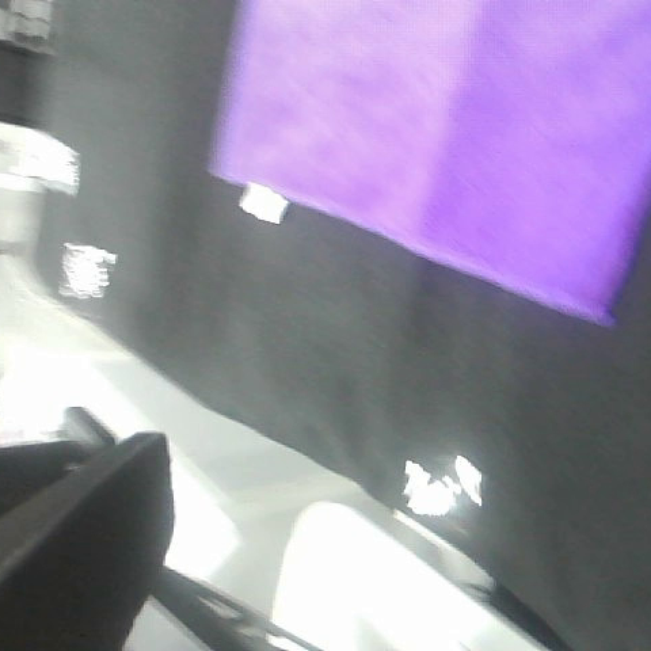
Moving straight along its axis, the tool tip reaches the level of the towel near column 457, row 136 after 24.8 cm.
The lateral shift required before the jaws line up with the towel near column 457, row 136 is 2.6 cm to the right.
